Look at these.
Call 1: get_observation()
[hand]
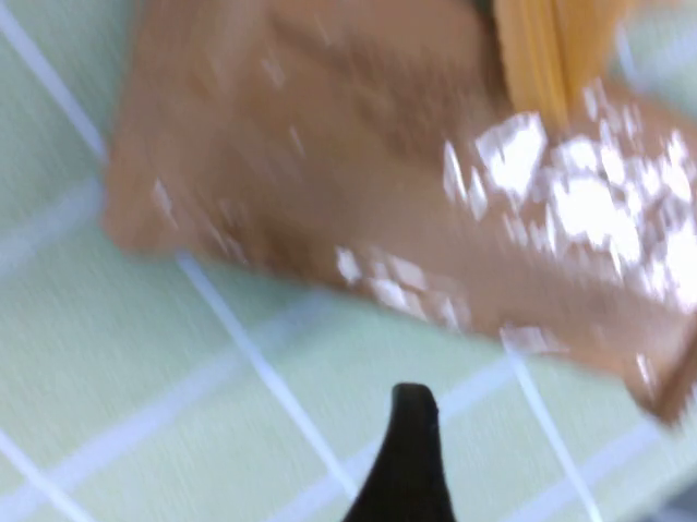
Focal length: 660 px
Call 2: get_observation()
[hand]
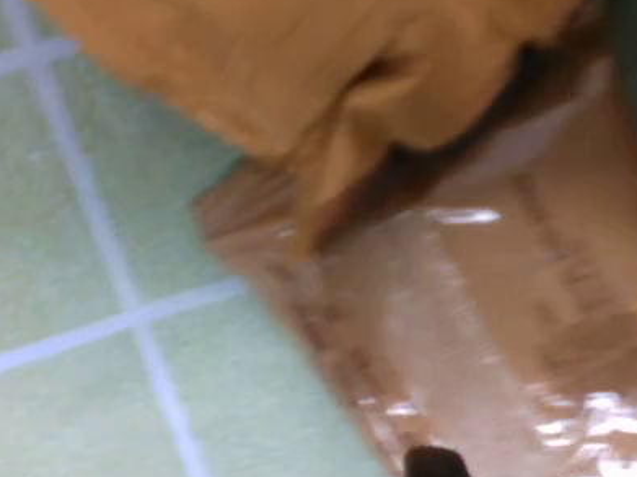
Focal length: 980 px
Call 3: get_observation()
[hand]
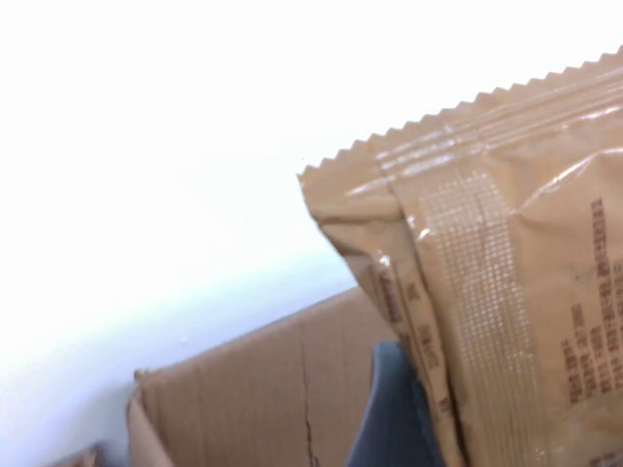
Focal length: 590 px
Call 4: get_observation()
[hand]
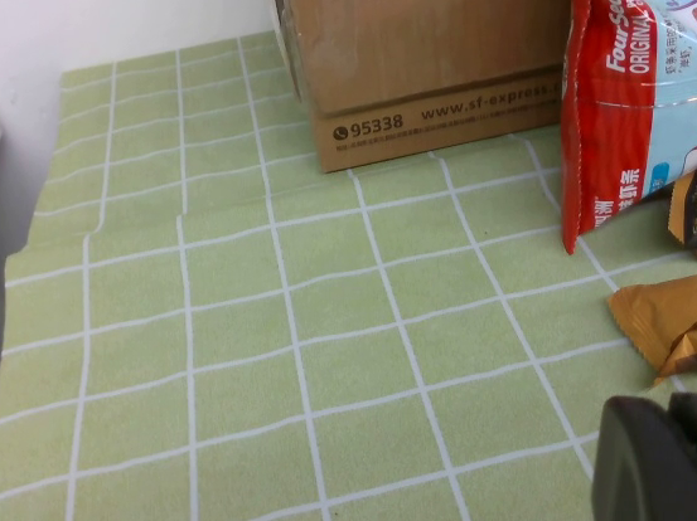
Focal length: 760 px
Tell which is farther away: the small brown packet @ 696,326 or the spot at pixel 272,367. The spot at pixel 272,367
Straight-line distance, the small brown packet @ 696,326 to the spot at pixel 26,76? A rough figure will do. 50cm
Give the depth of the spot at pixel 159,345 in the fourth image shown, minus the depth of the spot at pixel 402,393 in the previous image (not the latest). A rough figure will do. 27cm
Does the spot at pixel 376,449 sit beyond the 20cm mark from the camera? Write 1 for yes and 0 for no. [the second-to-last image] 0
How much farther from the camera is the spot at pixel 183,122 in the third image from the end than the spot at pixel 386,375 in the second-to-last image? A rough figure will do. 4cm
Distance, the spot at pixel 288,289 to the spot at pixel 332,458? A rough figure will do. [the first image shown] 4cm
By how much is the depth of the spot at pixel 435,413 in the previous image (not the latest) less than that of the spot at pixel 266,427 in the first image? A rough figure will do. 6cm
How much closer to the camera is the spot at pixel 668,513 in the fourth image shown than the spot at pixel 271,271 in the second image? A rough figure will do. 6cm
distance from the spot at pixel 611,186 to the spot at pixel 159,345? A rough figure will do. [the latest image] 22cm
